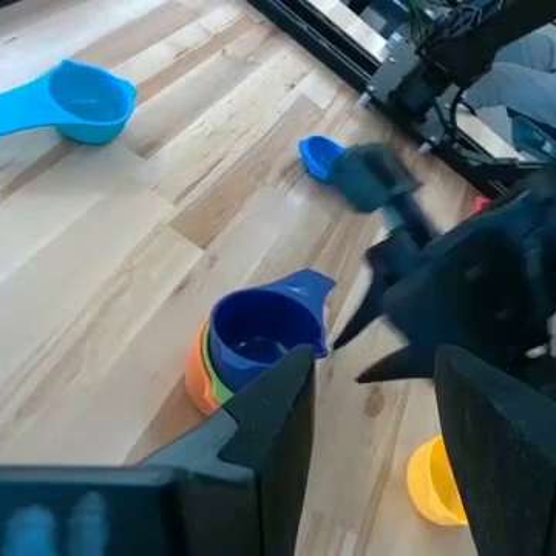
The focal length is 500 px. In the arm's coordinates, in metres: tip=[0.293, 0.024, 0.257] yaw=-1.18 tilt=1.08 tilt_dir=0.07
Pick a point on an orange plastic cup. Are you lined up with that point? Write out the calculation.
Orange plastic cup: pixel (431, 484)
Going straight down, the gripper lands at: (130, 548)
Error right in the picture ≈ 0.212 m
Error up in the picture ≈ 0.059 m
Picture right, in the arm's axes = (cos(yaw), sin(yaw)) = (cos(-1.18), sin(-1.18)) = (0.381, -0.925)
Picture up, in the arm's axes = (-sin(yaw), cos(yaw)) = (0.925, 0.381)
Move = error right * picture right + error up * picture up = 0.212 * (0.381, -0.925) + 0.059 * (0.925, 0.381) = (0.135, -0.174) m
Target = tip + move = (0.293, 0.024) + (0.135, -0.174) = (0.428, -0.150) m
Distance to move = sqrt(0.135^2 + (-0.174)^2) = 0.220 m
Lined up (within 0.02 m)? 0.220 >= 0.02, so no
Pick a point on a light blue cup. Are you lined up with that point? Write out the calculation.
Light blue cup: pixel (77, 99)
Going straight down, the gripper lands at: (130, 548)
Error right in the picture ≈ -0.128 m
Error up in the picture ≈ 0.325 m
Picture right, in the arm's axes = (cos(yaw), sin(yaw)) = (cos(-1.18), sin(-1.18)) = (0.381, -0.925)
Picture up, in the arm's axes = (-sin(yaw), cos(yaw)) = (0.925, 0.381)
Move = error right * picture right + error up * picture up = -0.128 * (0.381, -0.925) + 0.325 * (0.925, 0.381) = (0.252, 0.242) m
Target = tip + move = (0.293, 0.024) + (0.252, 0.242) = (0.545, 0.266) m
Distance to move = sqrt(0.252^2 + 0.242^2) = 0.349 m
Lined up (within 0.02 m)? 0.349 >= 0.02, so no
